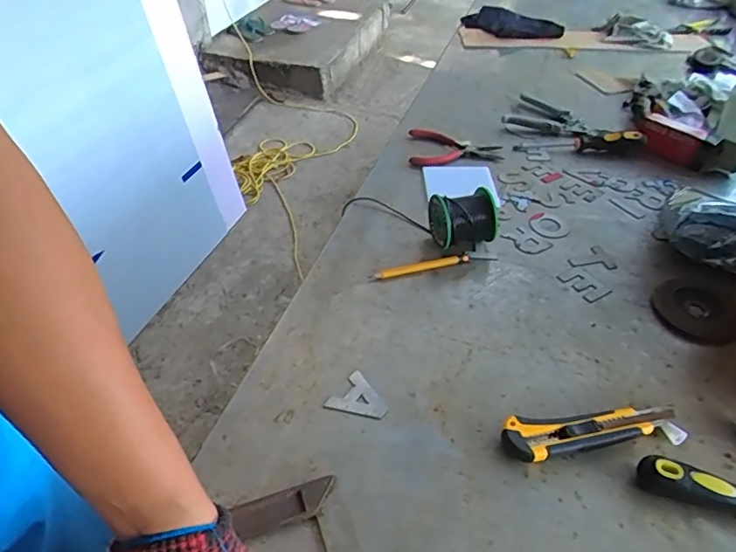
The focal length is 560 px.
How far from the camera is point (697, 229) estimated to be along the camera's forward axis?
2.258 ft

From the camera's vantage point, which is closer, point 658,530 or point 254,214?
point 658,530

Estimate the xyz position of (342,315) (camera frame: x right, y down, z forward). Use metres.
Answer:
(-0.029, 0.045, 0.631)

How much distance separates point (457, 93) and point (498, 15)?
0.37 metres

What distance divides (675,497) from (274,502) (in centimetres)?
34.3

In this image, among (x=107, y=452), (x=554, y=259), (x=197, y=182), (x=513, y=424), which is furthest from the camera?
(x=197, y=182)

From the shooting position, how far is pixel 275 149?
2290mm

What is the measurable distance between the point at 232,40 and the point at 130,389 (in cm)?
261.8

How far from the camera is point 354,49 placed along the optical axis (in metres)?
2.78

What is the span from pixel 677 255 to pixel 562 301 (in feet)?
0.60

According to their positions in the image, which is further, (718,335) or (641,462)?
(718,335)

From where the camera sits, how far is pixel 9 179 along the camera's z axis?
0.926ft

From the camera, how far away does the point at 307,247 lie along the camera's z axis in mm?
1858

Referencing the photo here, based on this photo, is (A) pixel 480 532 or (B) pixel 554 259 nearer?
(A) pixel 480 532

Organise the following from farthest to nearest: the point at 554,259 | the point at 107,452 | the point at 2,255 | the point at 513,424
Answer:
the point at 554,259 > the point at 513,424 > the point at 107,452 > the point at 2,255

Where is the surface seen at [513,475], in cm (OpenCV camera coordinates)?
(12.9, 17.7, 49.4)

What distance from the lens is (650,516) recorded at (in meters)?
0.47

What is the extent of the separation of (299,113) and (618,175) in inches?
74.57

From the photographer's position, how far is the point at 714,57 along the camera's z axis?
1.25 m

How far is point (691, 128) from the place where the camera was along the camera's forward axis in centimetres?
98.0

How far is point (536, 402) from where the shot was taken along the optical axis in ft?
1.82

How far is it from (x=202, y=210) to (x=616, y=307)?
4.639ft

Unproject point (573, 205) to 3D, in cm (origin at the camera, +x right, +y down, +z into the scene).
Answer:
(29.9, -10.2, 80.8)
